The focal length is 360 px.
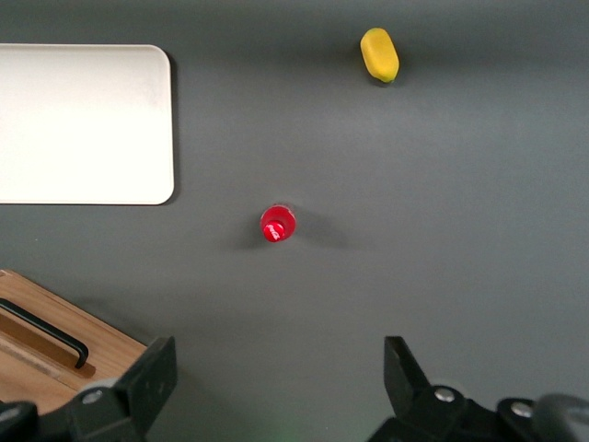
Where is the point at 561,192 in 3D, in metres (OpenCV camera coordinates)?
(0.476, -0.051, 0.635)

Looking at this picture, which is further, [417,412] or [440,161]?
[440,161]

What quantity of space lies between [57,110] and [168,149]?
204 mm

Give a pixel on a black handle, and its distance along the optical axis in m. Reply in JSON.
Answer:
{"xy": [48, 330], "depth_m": 0.527}

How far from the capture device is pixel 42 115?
2.008 ft

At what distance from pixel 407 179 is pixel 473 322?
30.2 cm

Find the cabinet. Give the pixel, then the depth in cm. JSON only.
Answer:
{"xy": [37, 364], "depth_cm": 50.1}

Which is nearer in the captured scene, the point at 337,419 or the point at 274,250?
the point at 274,250

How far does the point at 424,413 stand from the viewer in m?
0.09

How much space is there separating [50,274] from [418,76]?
0.75 meters

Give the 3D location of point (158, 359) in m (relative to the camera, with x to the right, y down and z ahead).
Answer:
(-0.050, 0.049, 0.125)

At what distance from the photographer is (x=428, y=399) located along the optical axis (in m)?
0.10

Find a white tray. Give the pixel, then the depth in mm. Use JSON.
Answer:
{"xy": [83, 123], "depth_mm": 614}

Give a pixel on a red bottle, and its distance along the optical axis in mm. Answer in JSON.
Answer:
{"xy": [277, 224], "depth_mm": 458}

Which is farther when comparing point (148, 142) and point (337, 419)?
point (337, 419)

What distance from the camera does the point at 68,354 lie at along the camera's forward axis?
1.781ft

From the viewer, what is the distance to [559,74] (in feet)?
2.00

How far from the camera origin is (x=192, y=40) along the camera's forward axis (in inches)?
23.55

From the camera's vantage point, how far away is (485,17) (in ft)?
1.96

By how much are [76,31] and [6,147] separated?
23.8 cm

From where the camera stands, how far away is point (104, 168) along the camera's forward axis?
2.045 ft
